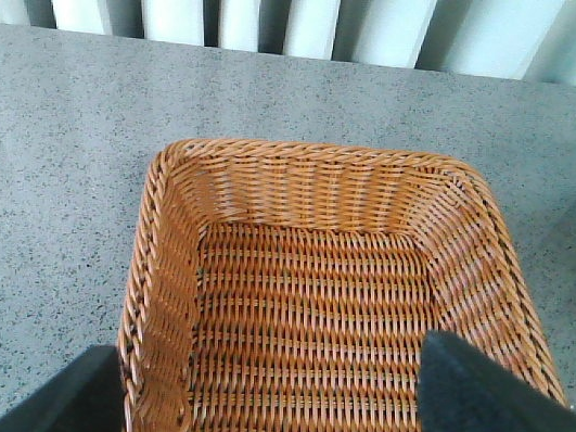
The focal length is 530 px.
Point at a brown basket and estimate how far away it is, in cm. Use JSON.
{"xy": [296, 266], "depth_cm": 39.4}
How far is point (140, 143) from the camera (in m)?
0.467
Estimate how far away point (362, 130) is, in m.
0.516
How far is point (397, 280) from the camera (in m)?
0.396
